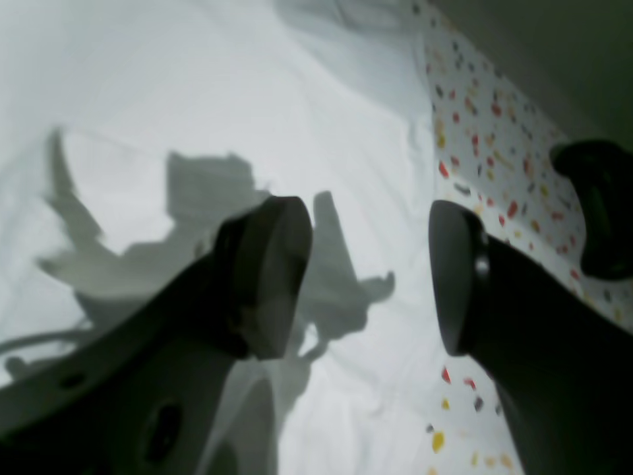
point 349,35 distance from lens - 285 millimeters
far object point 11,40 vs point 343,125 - Point 343,125
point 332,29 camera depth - 279 millimeters
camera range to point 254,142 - 231 millimeters
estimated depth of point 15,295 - 169 millimeters
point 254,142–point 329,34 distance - 117 millimeters
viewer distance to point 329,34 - 277 millimeters
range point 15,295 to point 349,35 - 268 millimeters
